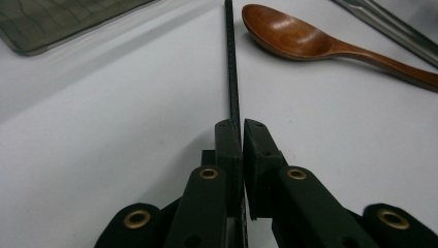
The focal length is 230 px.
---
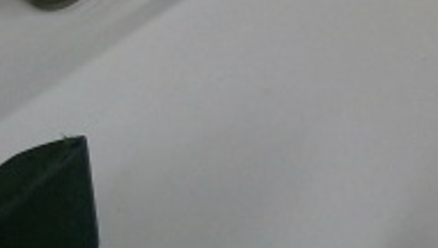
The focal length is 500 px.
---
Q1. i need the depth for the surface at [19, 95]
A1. About 18.5 centimetres.

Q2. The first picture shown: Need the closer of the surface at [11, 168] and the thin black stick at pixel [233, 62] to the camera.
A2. The surface at [11, 168].

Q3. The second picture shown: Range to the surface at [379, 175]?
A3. About 16.4 centimetres.

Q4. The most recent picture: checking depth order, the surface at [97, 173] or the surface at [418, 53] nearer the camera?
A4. The surface at [97, 173].

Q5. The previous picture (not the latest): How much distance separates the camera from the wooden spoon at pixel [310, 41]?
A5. About 15.1 centimetres.

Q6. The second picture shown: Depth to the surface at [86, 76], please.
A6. About 19.1 centimetres.

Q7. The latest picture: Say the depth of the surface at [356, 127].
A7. About 17.7 centimetres.

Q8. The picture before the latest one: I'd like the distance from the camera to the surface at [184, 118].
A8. About 12.4 centimetres.

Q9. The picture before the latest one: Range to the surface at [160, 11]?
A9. About 16.6 centimetres.

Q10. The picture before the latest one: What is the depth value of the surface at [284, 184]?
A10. About 6.5 centimetres.

